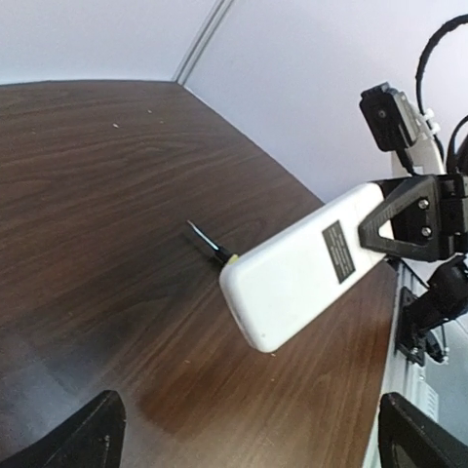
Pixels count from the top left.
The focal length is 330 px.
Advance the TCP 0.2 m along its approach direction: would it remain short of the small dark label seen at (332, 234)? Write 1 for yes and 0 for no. 0
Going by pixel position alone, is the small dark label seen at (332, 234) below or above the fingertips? above
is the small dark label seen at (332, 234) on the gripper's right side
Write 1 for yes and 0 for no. 1
